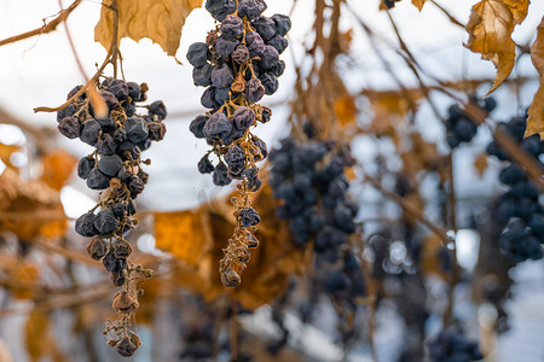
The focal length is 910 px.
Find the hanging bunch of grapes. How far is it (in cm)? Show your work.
Position in the image: (115, 187)
Edge pixels: (110, 79), (122, 354)
Span in the image = sqrt((122 - 110)**2 + (354 - 79)**2) = 275 px
Actual span ~ 20.0 cm
Distance from the camera = focal length * actual span / span in the image = 910 * 20.0 / 275 = 66.2 cm
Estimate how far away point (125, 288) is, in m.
0.65
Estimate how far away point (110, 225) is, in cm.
65.0
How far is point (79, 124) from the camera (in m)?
0.66
